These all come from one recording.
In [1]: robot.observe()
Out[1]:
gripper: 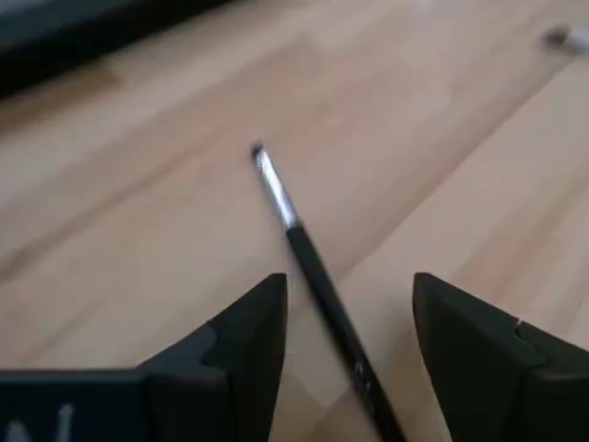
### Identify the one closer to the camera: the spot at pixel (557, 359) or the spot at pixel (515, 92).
The spot at pixel (557, 359).

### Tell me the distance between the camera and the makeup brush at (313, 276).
0.116 meters.

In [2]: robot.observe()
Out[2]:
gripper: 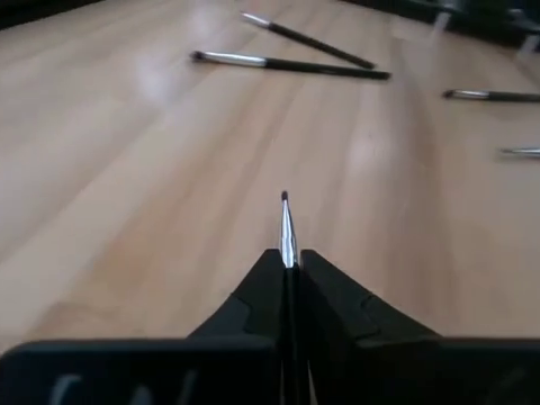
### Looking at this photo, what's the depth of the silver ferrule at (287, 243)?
0.113 meters.

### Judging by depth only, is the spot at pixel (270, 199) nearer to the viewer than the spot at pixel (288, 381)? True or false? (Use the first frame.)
False.

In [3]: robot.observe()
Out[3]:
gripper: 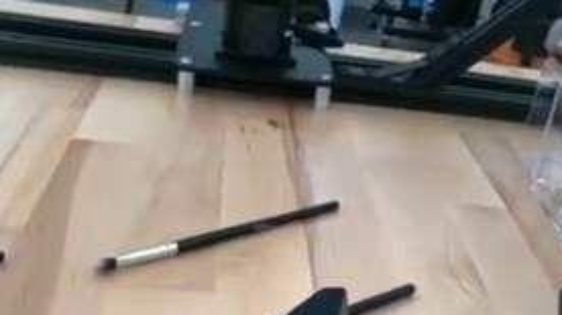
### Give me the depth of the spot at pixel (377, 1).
3.797 meters.

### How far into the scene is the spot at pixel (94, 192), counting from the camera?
0.377 meters.

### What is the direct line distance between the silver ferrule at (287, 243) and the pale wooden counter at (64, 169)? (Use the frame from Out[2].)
0.080 meters.

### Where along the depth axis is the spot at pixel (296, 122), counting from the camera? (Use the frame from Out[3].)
0.501 meters.

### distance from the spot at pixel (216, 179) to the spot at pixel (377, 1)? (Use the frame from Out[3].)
3.560 meters.

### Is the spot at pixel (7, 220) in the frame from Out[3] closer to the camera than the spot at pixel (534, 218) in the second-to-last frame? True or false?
False.

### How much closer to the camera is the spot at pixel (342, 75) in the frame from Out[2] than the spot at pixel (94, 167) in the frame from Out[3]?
0.154 meters.

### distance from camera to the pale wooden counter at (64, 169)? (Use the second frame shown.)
0.122 meters.

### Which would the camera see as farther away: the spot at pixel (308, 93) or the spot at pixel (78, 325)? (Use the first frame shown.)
The spot at pixel (308, 93).

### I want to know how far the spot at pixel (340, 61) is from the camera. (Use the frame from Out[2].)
0.263 meters.

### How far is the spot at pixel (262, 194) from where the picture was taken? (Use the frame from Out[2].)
0.132 meters.

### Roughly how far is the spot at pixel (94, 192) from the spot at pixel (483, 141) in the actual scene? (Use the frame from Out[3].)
0.299 meters.

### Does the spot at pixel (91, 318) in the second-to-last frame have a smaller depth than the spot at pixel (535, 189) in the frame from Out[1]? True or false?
True.

